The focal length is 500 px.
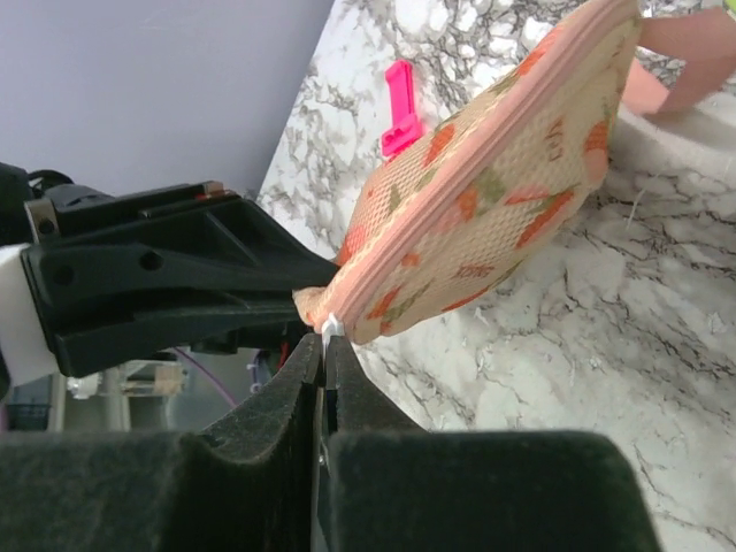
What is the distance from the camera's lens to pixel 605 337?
0.305m

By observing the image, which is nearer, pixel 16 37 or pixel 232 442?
pixel 232 442

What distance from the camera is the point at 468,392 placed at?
15.22 inches

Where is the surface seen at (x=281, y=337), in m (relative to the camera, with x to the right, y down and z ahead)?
(-0.110, 0.078, 0.627)

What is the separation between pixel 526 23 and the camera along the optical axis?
1.279 ft

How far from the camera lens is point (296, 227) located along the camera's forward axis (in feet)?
2.192

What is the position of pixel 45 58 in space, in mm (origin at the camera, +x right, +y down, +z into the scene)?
(-408, -276, 610)

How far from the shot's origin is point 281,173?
28.93 inches

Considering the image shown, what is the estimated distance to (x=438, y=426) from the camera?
408 millimetres

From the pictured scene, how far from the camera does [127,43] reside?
637mm

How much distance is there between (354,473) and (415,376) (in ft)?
1.360

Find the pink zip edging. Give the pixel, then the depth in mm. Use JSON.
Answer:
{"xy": [501, 127], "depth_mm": 148}

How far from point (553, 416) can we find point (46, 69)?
2.306 feet

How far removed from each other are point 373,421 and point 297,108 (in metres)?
0.700

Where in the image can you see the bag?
(478,207)

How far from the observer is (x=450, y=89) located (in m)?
0.451

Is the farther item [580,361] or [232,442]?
[580,361]

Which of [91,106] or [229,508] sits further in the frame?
[91,106]

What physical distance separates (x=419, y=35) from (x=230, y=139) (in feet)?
1.237
